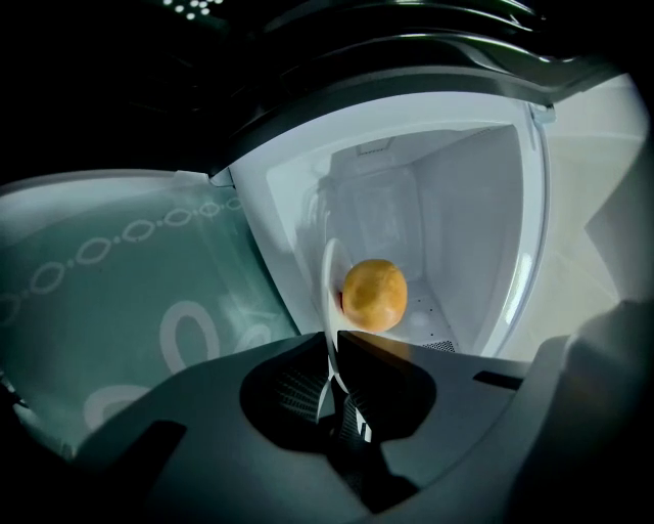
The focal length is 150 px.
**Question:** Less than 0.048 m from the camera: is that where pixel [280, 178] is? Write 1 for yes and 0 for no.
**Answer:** 0

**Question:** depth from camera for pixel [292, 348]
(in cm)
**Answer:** Pixel [292, 348] sits 7.5 cm from the camera.

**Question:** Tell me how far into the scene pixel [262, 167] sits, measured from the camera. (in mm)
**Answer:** Along the camera's viewing axis, pixel [262, 167] is 80 mm out.

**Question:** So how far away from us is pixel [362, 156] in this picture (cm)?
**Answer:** The z-distance from the camera to pixel [362, 156] is 22.7 cm.

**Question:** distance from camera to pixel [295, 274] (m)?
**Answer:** From where the picture was taken, pixel [295, 274] is about 0.113 m away.

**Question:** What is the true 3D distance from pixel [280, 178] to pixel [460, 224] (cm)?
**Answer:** A straight line from pixel [280, 178] to pixel [460, 224] would be 24.4 cm long.

